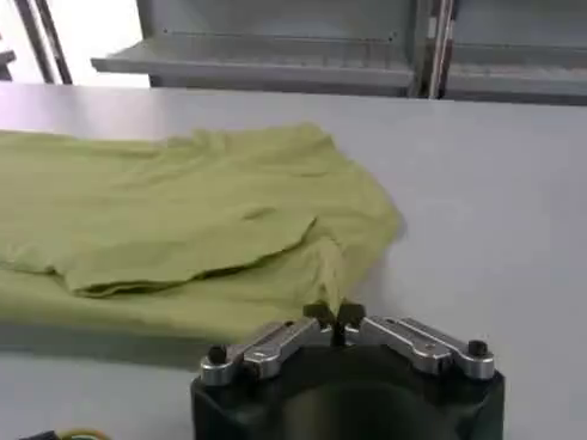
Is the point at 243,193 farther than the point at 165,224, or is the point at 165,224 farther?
the point at 243,193

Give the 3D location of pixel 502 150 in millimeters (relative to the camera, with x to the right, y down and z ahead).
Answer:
(250, -84, 454)

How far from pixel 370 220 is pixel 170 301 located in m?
0.170

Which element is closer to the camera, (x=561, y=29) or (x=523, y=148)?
(x=523, y=148)

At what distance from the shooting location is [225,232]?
31.7 cm

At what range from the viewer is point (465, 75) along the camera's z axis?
986mm

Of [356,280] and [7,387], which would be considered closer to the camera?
[7,387]

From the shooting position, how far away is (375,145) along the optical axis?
0.468m

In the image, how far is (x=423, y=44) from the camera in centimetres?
91.0

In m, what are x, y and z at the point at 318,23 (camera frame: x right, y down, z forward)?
(0.086, -0.661, 1.338)

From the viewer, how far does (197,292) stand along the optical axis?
0.263m

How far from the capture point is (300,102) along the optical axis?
0.606 m

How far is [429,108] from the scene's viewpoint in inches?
22.75

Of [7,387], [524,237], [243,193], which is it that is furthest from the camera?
[243,193]

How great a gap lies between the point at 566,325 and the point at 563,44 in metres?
1.380

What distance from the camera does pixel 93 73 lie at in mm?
1865

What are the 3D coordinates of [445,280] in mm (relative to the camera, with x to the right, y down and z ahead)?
(108, 43, 272)

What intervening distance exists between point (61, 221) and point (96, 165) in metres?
0.107

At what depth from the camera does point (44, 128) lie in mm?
532

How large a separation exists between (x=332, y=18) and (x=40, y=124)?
1.058 m

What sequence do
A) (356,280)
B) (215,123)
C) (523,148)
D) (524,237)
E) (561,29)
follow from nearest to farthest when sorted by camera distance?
(356,280) < (524,237) < (523,148) < (215,123) < (561,29)

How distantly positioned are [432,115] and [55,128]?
1.652ft

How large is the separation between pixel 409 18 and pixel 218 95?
0.917 m
